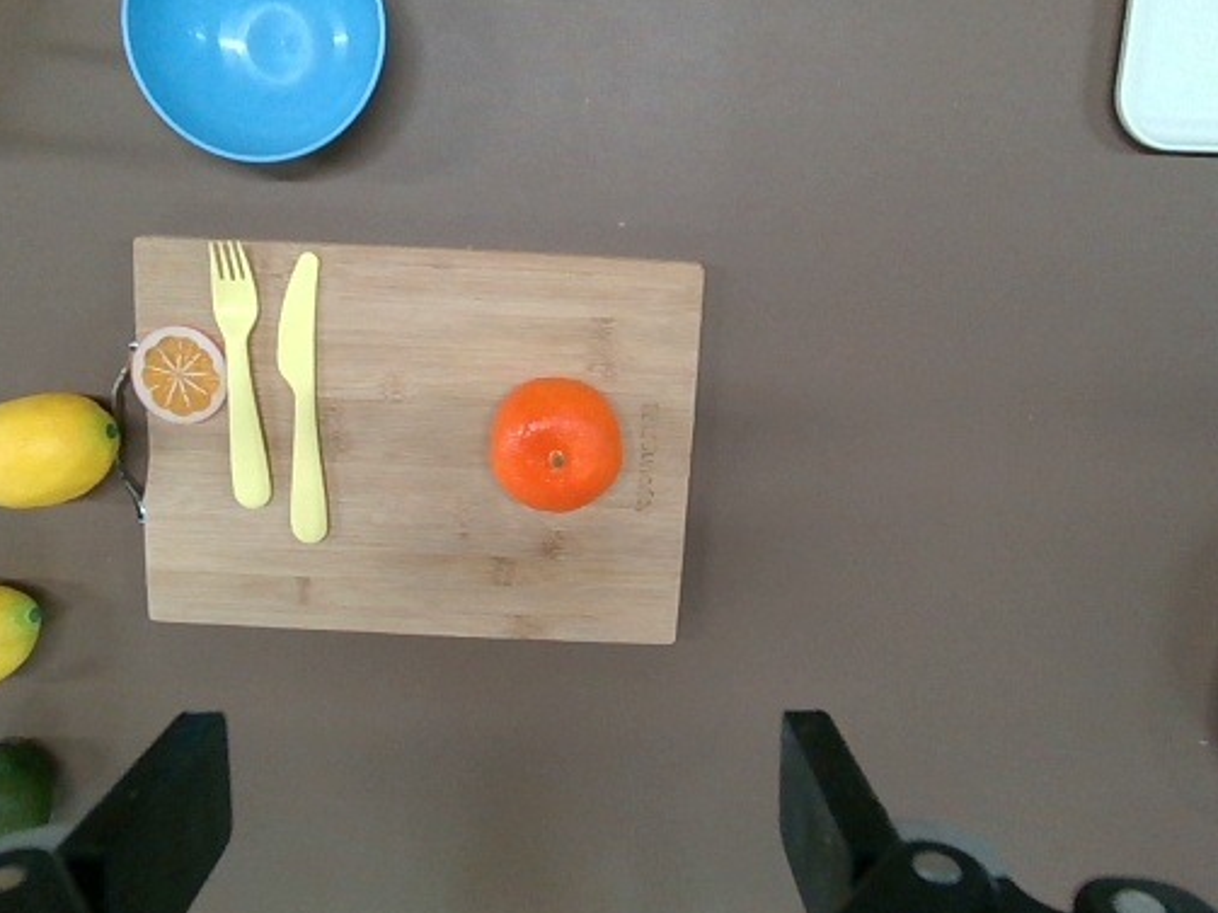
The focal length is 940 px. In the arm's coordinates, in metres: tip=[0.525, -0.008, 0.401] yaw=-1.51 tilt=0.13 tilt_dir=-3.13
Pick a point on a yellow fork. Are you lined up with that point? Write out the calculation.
Yellow fork: at (233, 289)
Where the gripper would land: (552, 336)
Offset right in the image ≈ -0.181 m
Offset up in the image ≈ 0.033 m
Image right, in the arm's axes = (cos(yaw), sin(yaw)) = (cos(-1.51), sin(-1.51)) = (0.061, -0.998)
Image up, in the arm's axes = (-sin(yaw), cos(yaw)) = (0.998, 0.061)
Move = offset right × image right + offset up × image up = -0.181 × (0.061, -0.998) + 0.033 × (0.998, 0.061) = (0.022, 0.183) m
Target = tip + move = (0.525, -0.008) + (0.022, 0.183) = (0.547, 0.175) m
Length of the move = √(0.022² + 0.183²) = 0.184 m
Lined up (within 0.02 m)? 0.184 ≥ 0.02, so no
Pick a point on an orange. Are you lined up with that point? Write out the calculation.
Orange: at (555, 441)
Where the gripper would land: (552, 336)
Offset right in the image ≈ 0.002 m
Offset up in the image ≈ -0.045 m
Image right, in the arm's axes = (cos(yaw), sin(yaw)) = (cos(-1.51), sin(-1.51)) = (0.061, -0.998)
Image up, in the arm's axes = (-sin(yaw), cos(yaw)) = (0.998, 0.061)
Move = offset right × image right + offset up × image up = 0.002 × (0.061, -0.998) + (-0.045) × (0.998, 0.061) = (-0.045, -0.005) m
Target = tip + move = (0.525, -0.008) + (-0.045, -0.005) = (0.480, -0.013) m
Length of the move = √((-0.045)² + (-0.005)²) = 0.045 m
Lined up (within 0.02 m)? 0.045 ≥ 0.02, so no
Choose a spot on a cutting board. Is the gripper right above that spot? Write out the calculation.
Cutting board: at (427, 332)
Where the gripper would land: (552, 336)
Offset right in the image ≈ -0.073 m
Offset up in the image ≈ 0.004 m
Image right, in the arm's axes = (cos(yaw), sin(yaw)) = (cos(-1.51), sin(-1.51)) = (0.061, -0.998)
Image up, in the arm's axes = (-sin(yaw), cos(yaw)) = (0.998, 0.061)
Move = offset right × image right + offset up × image up = -0.073 × (0.061, -0.998) + 0.004 × (0.998, 0.061) = (0.000, 0.073) m
Target = tip + move = (0.525, -0.008) + (0.000, 0.073) = (0.525, 0.065) m
Length of the move = √(0.000² + 0.073²) = 0.073 m
Lined up (within 0.02 m)? 0.073 ≥ 0.02, so no
